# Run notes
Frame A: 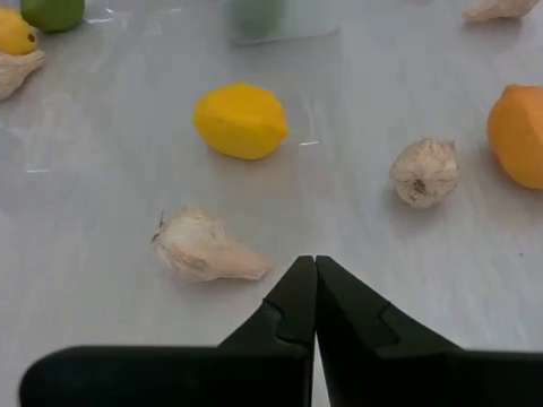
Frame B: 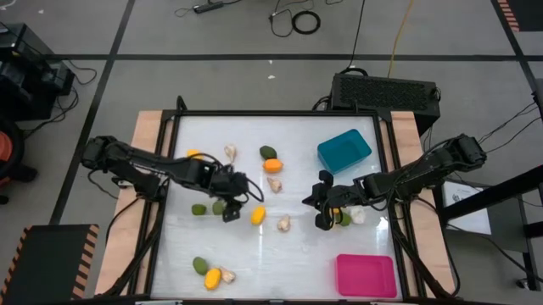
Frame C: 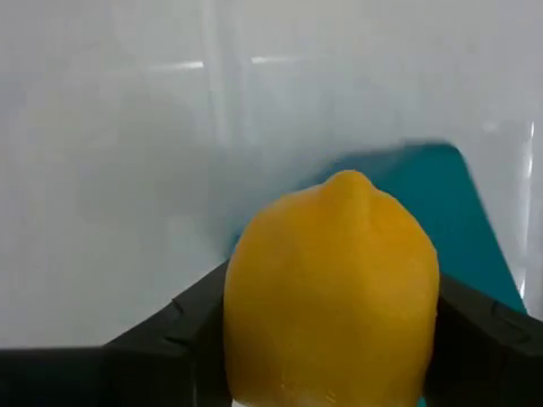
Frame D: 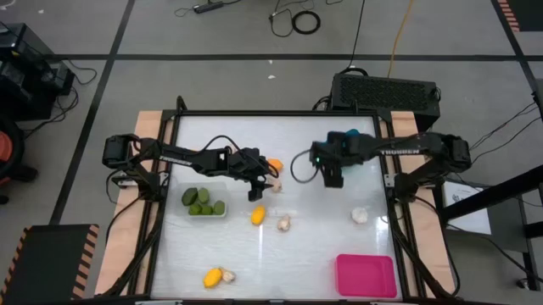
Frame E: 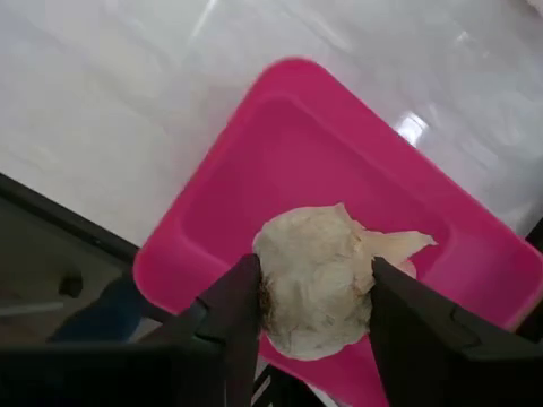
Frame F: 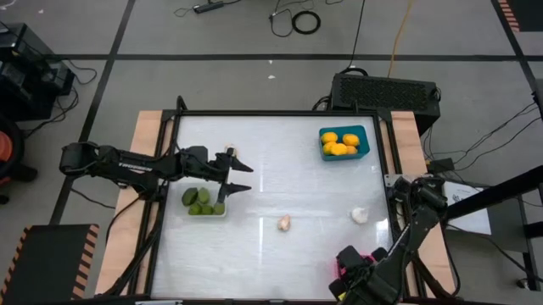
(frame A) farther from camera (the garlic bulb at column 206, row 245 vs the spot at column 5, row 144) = spot at column 5, row 144
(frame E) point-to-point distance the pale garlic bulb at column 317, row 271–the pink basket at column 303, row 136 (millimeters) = 141
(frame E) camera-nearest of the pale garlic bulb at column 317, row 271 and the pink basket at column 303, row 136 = pale garlic bulb
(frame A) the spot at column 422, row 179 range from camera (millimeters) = 214
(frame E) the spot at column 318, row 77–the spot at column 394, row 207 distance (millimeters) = 96
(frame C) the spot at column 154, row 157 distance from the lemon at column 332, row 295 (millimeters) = 142
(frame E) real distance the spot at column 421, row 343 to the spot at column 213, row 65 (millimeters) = 182
